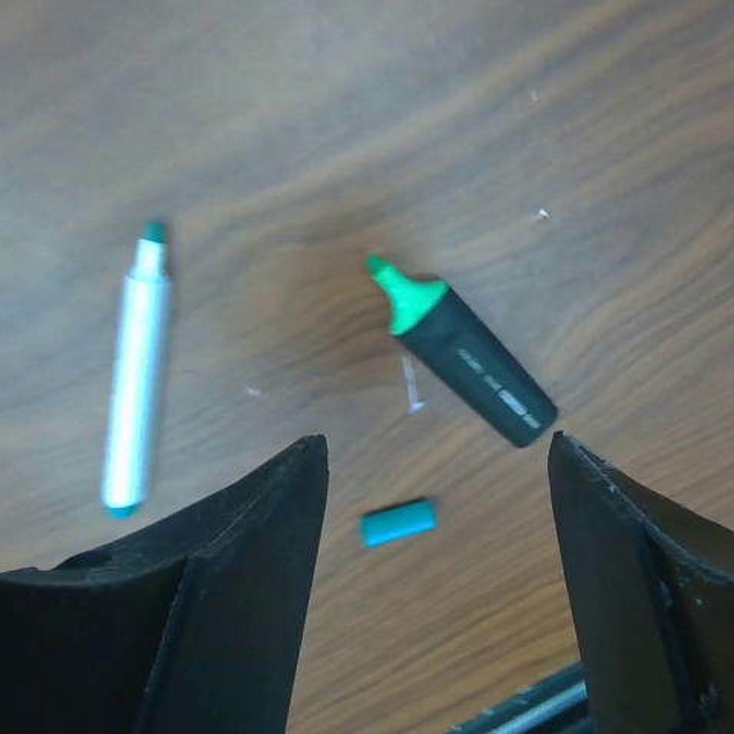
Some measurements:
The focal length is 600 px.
Which way would a fan aimed from the white pen near (135, 372) at the teal cap near (399, 522) push the air, right or left as seen by the camera?
Right

If the white pen near (135, 372) got shoved toward the dark green-tipped highlighter near (468, 355), would it move to the right from the camera's view?
Yes

